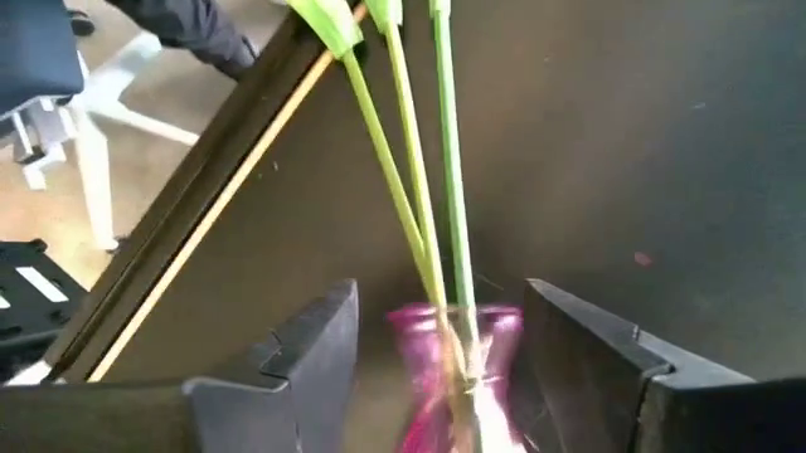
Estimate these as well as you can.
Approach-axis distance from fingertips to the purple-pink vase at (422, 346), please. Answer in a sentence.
Only counting the approach direction, the purple-pink vase at (422, 346) is forward of the fingertip plane by 1.8 cm.
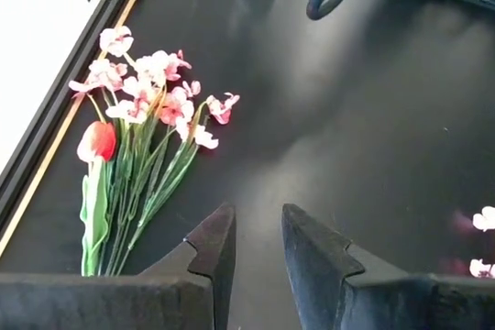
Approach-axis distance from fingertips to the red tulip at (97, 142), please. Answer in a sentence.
Only counting the approach direction, the red tulip at (97, 142) is forward of the fingertip plane by 17.9 cm.
